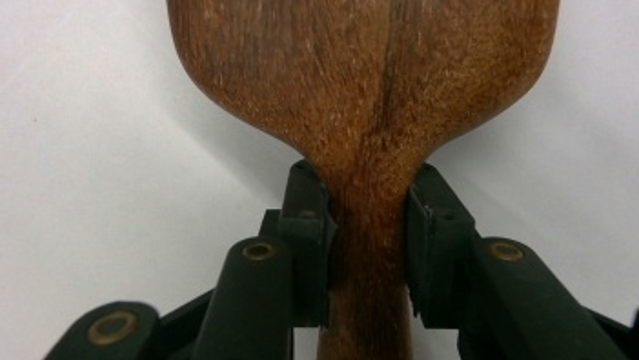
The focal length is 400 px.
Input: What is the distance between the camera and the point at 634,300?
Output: 0.107 m.
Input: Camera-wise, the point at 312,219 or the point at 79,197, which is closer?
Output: The point at 312,219.
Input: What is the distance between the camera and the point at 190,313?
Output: 0.064 m.
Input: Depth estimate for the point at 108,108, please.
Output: 0.112 m.
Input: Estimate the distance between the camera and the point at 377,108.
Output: 0.075 m.
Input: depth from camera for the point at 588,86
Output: 0.106 m.
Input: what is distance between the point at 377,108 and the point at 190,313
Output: 0.048 m.
